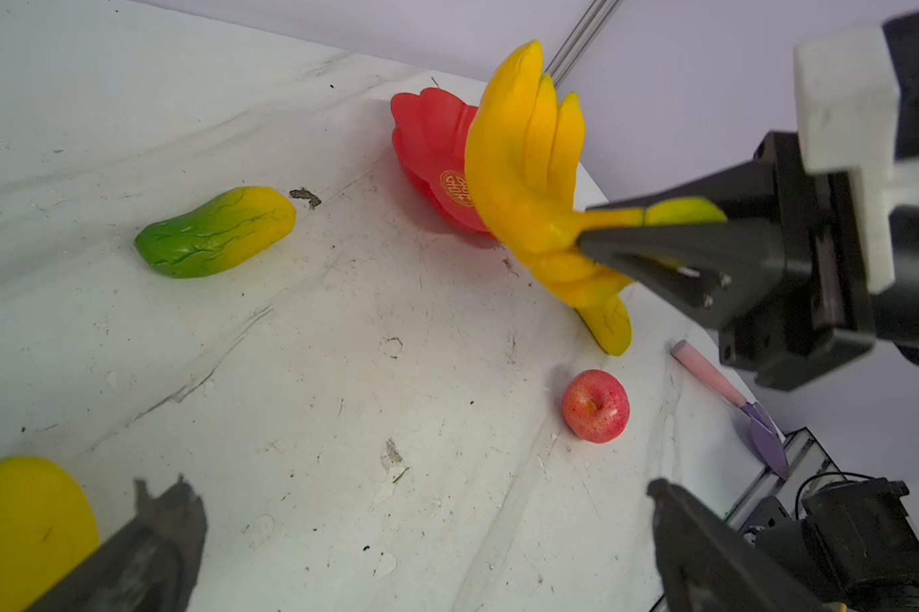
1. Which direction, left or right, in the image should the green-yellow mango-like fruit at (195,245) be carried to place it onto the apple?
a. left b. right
b
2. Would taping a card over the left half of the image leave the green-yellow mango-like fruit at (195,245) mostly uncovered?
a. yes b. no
b
